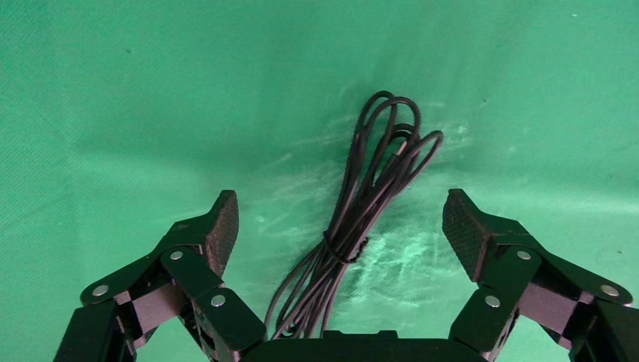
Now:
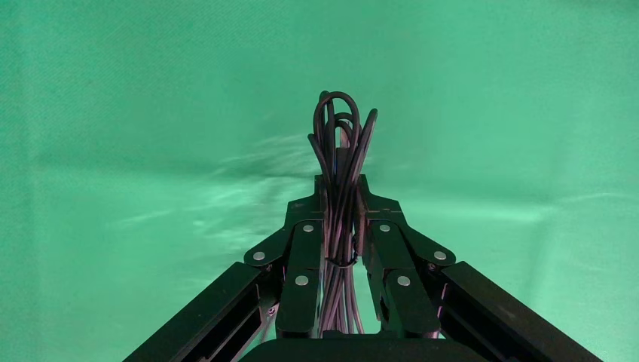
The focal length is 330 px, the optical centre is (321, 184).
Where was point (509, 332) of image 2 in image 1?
on the gripper
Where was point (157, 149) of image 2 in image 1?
[212, 132]
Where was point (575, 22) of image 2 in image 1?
out of view
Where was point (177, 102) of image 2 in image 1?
[236, 72]
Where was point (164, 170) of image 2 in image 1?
[221, 157]
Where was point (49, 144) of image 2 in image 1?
[87, 127]
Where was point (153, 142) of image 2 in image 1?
[207, 122]
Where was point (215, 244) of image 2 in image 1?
[279, 244]
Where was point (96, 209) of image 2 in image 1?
[144, 203]
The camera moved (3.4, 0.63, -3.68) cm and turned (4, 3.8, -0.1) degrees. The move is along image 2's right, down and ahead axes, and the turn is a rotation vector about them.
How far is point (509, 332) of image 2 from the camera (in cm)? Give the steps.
In image 1: it moves with the camera, so can't triangulate
Estimated depth ≈ 7.6 cm
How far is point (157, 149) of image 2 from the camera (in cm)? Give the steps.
In image 1: (212, 132)
Lens distortion: small
Corrected for the turn = (212, 132) rotated by (-4, -3.8, 0.1) degrees = (188, 154)
Parallax in x = 188 − 157 = 31 px
Pixels from centre = 188 − 321 = -133 px
Depth = (focal length × move right − pixels from centre × move ahead) ÷ parallax = (330 × 3.4 − (-133) × (-3.68)) ÷ 31 = (1122 − 489.44) ÷ 31 = 632.56 ÷ 31 = 20.4 cm
